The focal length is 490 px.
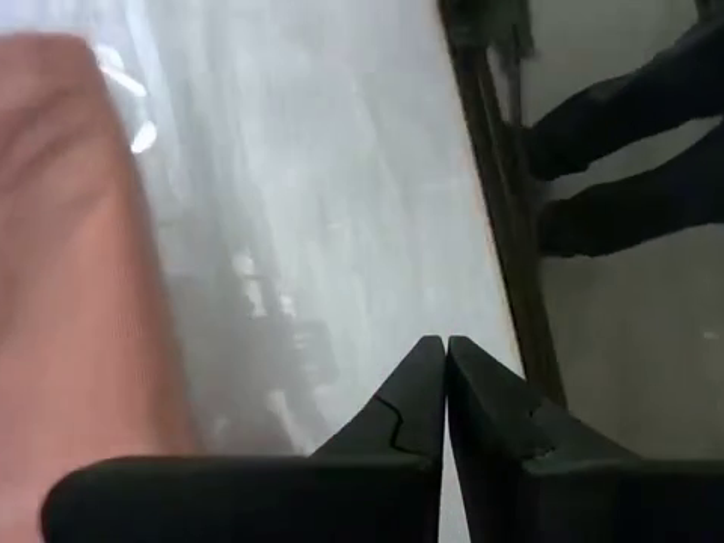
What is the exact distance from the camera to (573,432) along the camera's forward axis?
0.06m

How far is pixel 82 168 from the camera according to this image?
0.16 metres

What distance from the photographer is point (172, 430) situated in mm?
170

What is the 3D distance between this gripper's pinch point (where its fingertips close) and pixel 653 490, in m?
0.07

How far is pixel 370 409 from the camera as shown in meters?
0.07

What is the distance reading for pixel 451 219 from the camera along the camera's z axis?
0.24m

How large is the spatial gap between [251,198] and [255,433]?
97 mm

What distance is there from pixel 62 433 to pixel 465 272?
173mm

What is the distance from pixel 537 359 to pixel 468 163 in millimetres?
108

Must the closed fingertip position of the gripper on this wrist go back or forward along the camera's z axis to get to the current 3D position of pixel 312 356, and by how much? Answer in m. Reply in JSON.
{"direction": "forward", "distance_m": 0.105}

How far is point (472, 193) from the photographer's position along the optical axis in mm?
242

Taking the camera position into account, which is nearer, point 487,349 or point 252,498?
point 252,498

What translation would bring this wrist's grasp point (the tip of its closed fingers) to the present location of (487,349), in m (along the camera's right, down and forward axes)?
(0.044, 0.019, 0.131)

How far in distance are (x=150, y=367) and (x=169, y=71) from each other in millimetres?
117

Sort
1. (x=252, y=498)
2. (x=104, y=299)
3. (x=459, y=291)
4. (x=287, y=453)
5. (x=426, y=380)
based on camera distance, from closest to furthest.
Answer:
(x=252, y=498), (x=426, y=380), (x=104, y=299), (x=287, y=453), (x=459, y=291)

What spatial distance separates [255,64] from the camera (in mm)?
213

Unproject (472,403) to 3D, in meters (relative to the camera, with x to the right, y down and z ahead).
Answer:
(0.018, 0.021, 0.077)

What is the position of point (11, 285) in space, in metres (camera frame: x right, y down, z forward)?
(-0.111, 0.005, 0.163)

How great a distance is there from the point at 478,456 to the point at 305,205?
0.16 metres

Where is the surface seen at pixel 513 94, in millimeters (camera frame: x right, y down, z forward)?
(81, -94, 254)

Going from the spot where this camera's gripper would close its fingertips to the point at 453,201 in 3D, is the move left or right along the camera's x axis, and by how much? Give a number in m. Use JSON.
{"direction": "right", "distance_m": 0.026}

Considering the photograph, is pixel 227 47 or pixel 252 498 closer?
pixel 252 498

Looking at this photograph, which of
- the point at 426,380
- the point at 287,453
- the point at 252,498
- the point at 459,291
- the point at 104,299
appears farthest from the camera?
the point at 459,291

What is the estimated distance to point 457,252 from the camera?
23.8 cm

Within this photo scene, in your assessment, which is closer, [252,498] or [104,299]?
[252,498]

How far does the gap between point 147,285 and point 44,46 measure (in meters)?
0.08

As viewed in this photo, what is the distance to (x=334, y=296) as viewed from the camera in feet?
0.71
